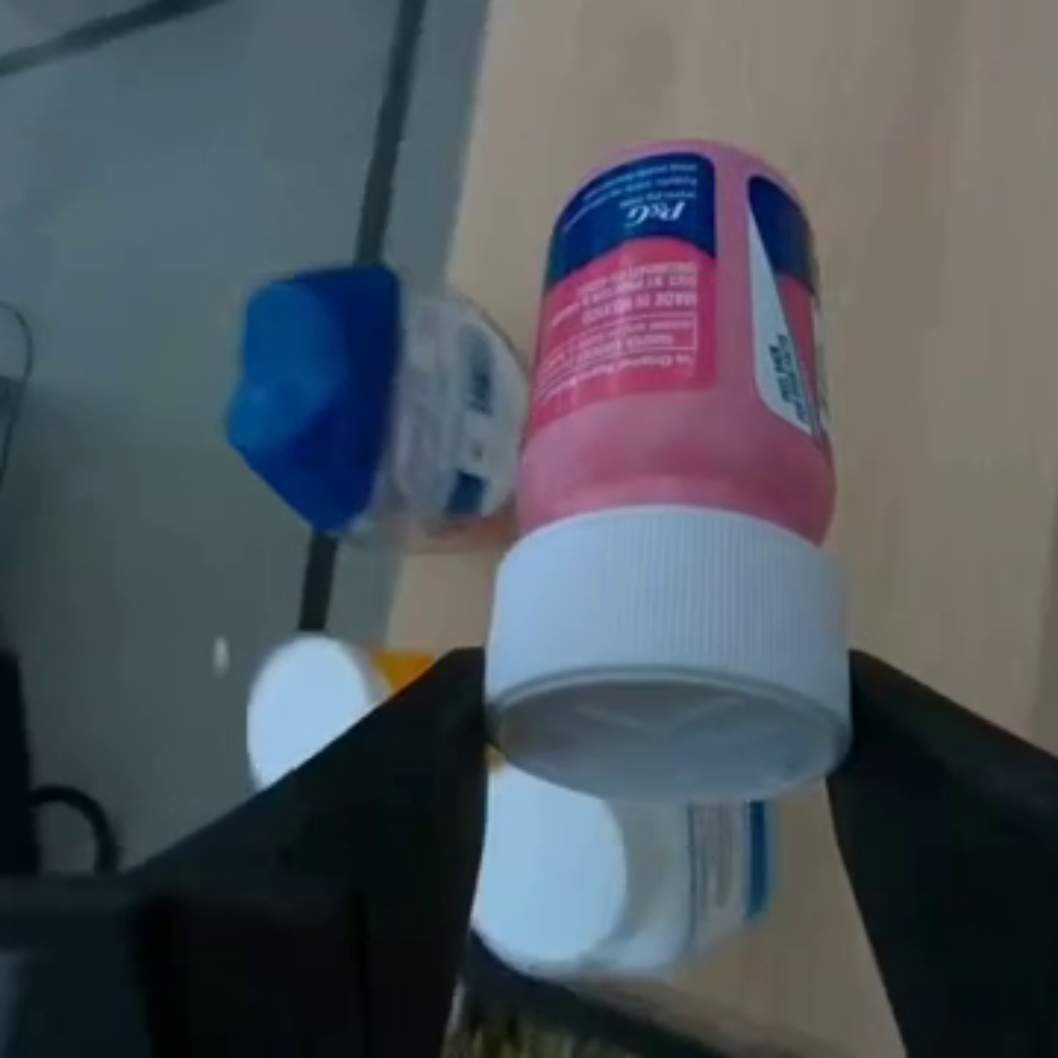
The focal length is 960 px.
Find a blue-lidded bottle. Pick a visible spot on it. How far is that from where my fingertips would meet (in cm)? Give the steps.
Where the fingertips would meet: pixel (670, 705), depth ≈ 11.0 cm
Blue-lidded bottle: pixel (383, 392), depth ≈ 22.9 cm
Forward = object depth − fingertip depth = 22.9 − 11.0 = 11.9 cm
Right of the fingertips ≈ -5.8 cm
Down from the fingertips ≈ -5.4 cm
Straight-line distance = √(forward² + right² + down²) = √(11.9² + (-5.8)² + (-5.4)²) = 14.3 cm
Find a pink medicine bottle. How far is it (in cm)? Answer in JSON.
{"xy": [665, 659], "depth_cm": 8.2}
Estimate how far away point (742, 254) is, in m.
0.107
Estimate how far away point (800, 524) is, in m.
0.096
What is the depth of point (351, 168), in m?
1.730
